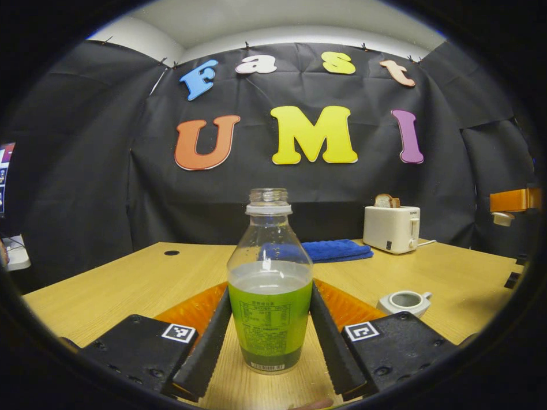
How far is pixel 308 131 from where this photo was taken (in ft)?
2.103

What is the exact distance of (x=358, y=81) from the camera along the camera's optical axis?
2.126 feet

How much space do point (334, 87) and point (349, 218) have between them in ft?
2.190

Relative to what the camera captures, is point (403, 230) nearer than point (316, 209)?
Yes

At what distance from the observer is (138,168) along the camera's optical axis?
25.32 inches

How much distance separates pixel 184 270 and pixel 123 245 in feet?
1.576

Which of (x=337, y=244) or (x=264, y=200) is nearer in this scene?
(x=264, y=200)

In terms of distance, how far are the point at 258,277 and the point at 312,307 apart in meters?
0.052

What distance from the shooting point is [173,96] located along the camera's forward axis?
0.685 metres

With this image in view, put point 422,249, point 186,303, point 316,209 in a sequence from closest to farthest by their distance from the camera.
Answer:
point 186,303 → point 422,249 → point 316,209

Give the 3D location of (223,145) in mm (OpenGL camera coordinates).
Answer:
(-193, 261, -658)

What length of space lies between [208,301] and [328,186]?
596 millimetres

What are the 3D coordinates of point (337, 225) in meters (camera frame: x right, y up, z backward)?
(0.233, -0.083, -0.642)

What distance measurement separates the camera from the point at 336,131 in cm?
64.2

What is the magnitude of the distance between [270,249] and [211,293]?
0.204ft

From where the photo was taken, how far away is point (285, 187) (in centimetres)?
63.2

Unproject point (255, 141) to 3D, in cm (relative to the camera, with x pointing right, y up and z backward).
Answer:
(-6.7, 27.1, -65.4)

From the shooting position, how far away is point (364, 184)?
632 mm

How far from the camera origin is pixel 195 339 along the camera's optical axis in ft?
0.195

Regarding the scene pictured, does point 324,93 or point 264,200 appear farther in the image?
point 324,93

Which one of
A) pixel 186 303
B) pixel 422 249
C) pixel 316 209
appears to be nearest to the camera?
pixel 186 303

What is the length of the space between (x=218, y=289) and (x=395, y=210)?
19.81 inches

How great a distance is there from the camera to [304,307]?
0.111 m
